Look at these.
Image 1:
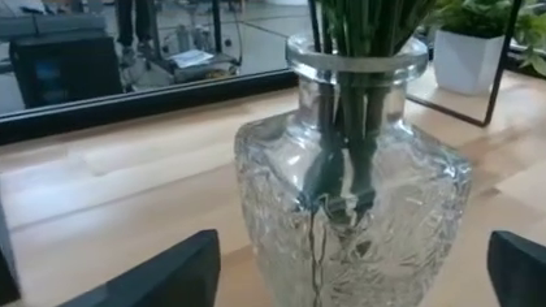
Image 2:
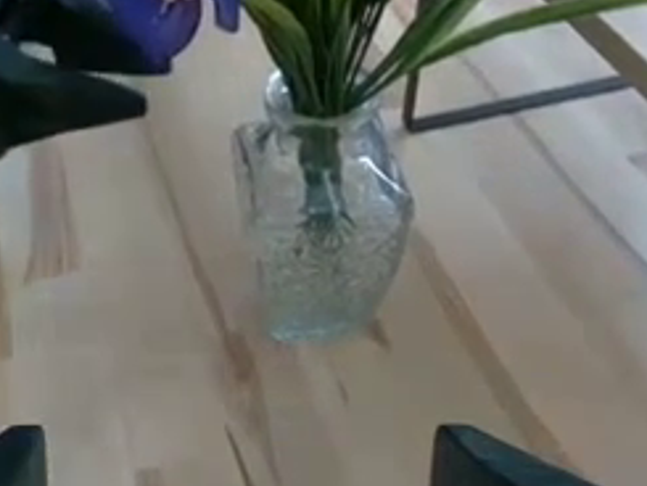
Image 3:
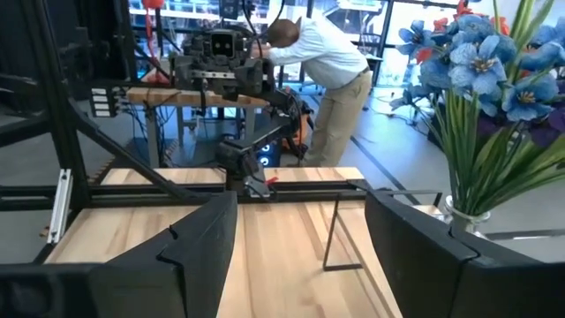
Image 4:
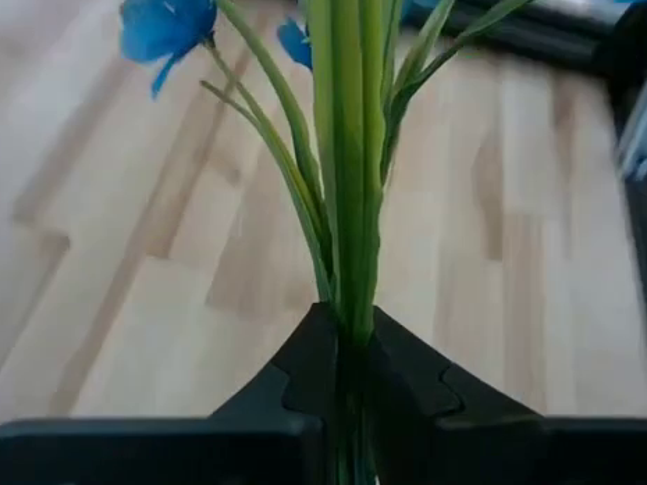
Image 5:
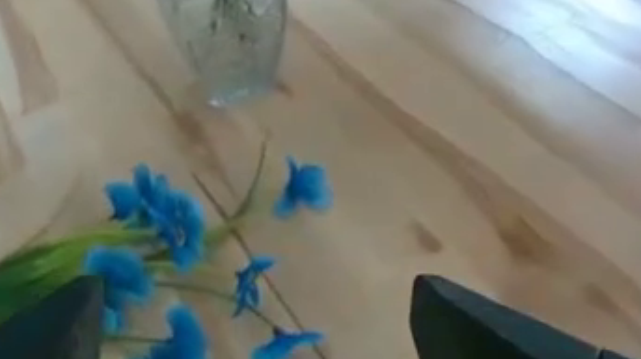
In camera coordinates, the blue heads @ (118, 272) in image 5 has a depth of 292 mm.
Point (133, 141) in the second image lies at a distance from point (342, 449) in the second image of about 246 mm.
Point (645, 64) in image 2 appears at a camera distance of 327 mm.
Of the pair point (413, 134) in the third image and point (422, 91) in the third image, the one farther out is point (413, 134) in the third image.
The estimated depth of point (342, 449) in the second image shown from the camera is 370 mm.
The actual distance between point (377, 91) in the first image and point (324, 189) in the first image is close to 33 mm.
